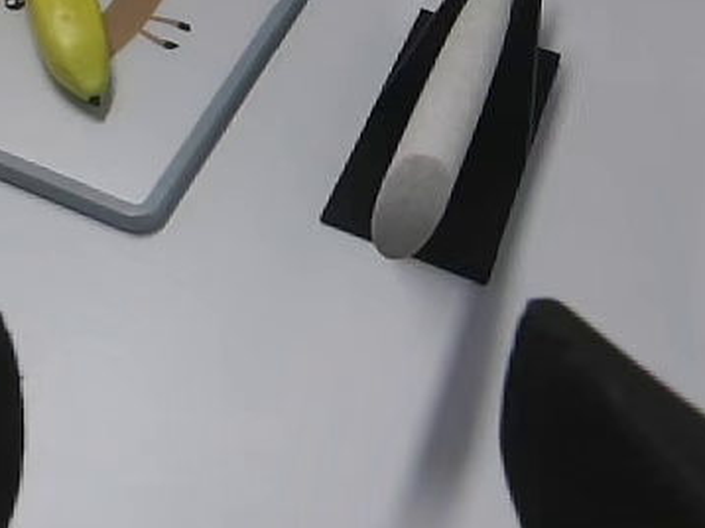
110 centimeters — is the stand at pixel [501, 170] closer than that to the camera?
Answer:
Yes.
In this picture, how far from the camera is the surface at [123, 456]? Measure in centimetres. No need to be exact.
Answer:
36 centimeters.
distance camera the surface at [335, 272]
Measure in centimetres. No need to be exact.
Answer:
41 centimeters.
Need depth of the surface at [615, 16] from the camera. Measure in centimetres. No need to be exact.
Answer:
53 centimeters.
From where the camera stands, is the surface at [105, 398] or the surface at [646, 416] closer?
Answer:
The surface at [646, 416].
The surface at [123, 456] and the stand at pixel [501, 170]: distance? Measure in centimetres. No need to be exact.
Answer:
22 centimeters.
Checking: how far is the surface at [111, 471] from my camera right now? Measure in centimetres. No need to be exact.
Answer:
35 centimeters.
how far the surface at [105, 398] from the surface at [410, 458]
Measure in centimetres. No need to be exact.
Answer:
12 centimeters.
